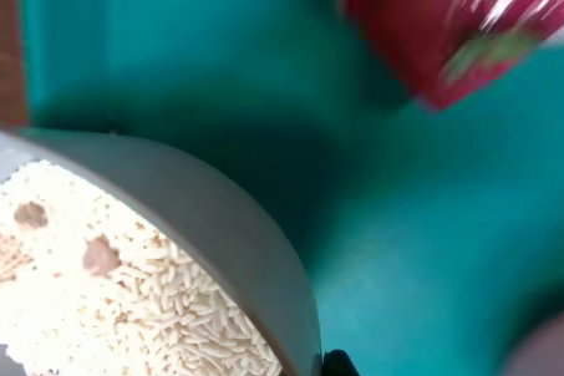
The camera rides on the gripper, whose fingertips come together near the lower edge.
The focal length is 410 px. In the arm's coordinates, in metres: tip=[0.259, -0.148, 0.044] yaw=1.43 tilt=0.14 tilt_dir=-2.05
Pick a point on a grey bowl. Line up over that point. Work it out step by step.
Grey bowl: at (237, 243)
Where the gripper would land: (337, 264)
Offset right in the picture: about -0.014 m
Offset up in the picture: about 0.035 m
Picture right, in the arm's axes = (cos(yaw), sin(yaw)) = (cos(1.43), sin(1.43)) = (0.140, 0.990)
Picture up, in the arm's axes = (-sin(yaw), cos(yaw)) = (-0.990, 0.140)
Move = offset right * picture right + offset up * picture up = -0.014 * (0.140, 0.990) + 0.035 * (-0.990, 0.140) = (-0.037, -0.009) m
Goal = tip + move = (0.259, -0.148) + (-0.037, -0.009) = (0.222, -0.157) m
Distance to move = sqrt((-0.037)^2 + (-0.009)^2) = 0.038 m
Lined up before the move (within 0.02 m)? 0.038 >= 0.02, so no
